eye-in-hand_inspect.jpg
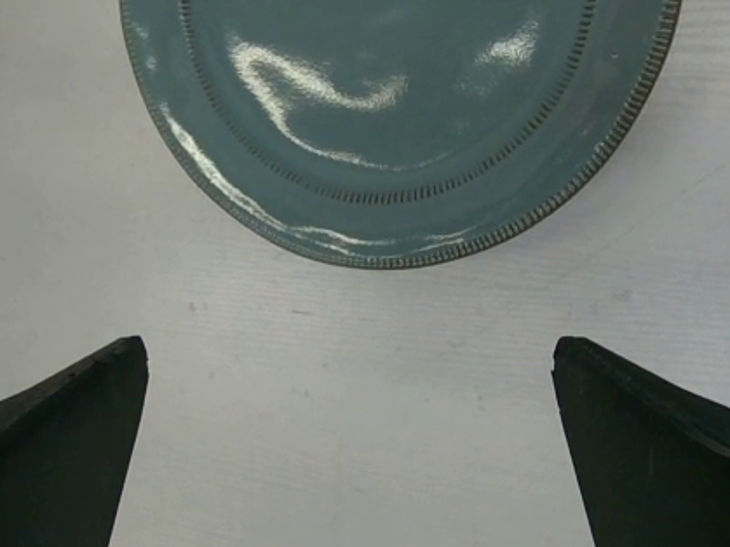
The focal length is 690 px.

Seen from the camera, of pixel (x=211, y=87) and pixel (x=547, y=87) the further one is pixel (x=211, y=87).
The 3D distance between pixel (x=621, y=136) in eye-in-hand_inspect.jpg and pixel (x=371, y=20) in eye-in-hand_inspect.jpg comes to 11.3 cm.
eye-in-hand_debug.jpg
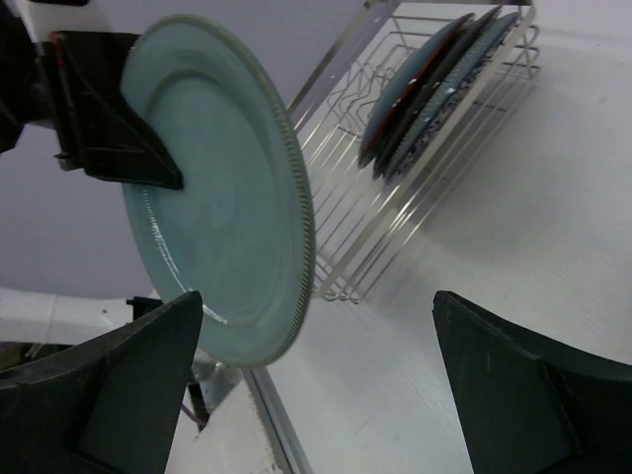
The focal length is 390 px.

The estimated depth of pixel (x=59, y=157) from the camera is 29.2 cm.
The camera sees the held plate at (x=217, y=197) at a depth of 26.1 cm.
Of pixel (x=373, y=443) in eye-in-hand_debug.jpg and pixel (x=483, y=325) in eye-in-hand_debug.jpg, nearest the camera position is pixel (x=483, y=325) in eye-in-hand_debug.jpg.
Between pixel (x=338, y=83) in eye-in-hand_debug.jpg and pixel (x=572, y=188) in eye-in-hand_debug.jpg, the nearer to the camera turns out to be pixel (x=572, y=188) in eye-in-hand_debug.jpg.
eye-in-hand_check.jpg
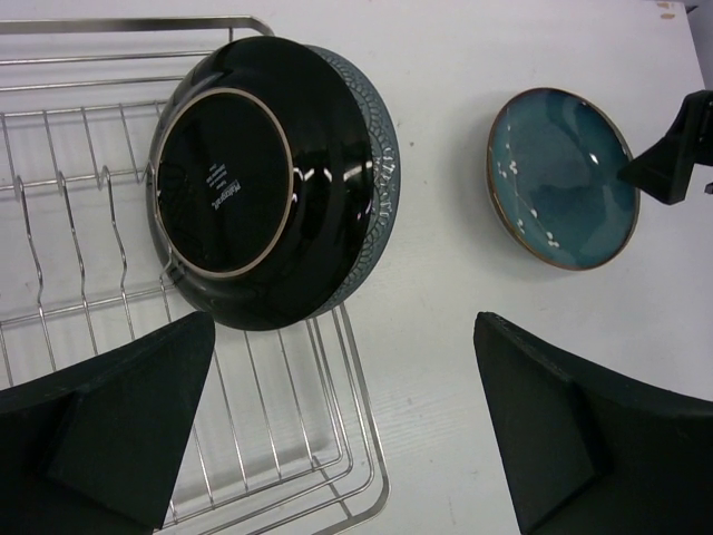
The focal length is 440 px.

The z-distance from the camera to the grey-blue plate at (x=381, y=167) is 27.3 cm.
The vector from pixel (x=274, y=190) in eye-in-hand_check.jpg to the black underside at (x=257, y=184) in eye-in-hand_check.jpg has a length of 1.5 cm.
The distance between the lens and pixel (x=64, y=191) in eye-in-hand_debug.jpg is 72.6 cm.
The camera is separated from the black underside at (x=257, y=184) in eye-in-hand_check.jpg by 28.2 cm.
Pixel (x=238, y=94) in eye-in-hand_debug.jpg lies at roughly 21.5 cm from the camera.
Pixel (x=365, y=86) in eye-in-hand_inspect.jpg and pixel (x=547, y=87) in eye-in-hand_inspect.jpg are 7.8 cm apart.
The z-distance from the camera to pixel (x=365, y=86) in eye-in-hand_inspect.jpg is 29.1 cm.
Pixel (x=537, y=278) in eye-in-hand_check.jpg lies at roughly 51.7 cm from the camera.
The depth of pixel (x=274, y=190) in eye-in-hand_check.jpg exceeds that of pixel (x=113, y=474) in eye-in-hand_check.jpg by 18.5 cm.
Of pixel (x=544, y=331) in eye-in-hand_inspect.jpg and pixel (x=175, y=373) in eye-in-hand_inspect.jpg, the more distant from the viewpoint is pixel (x=175, y=373) in eye-in-hand_inspect.jpg.
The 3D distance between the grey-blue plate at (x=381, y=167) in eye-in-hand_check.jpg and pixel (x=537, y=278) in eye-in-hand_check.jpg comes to 32.2 cm.
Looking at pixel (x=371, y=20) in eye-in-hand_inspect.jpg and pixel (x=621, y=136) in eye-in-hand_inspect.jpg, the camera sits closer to pixel (x=621, y=136) in eye-in-hand_inspect.jpg.
